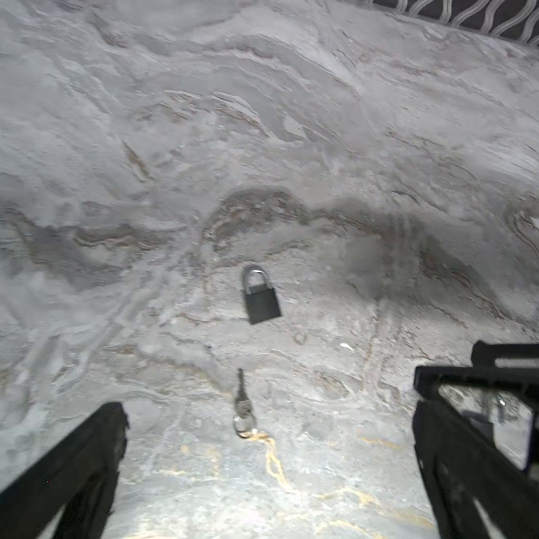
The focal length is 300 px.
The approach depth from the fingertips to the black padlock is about 18.4 centimetres.
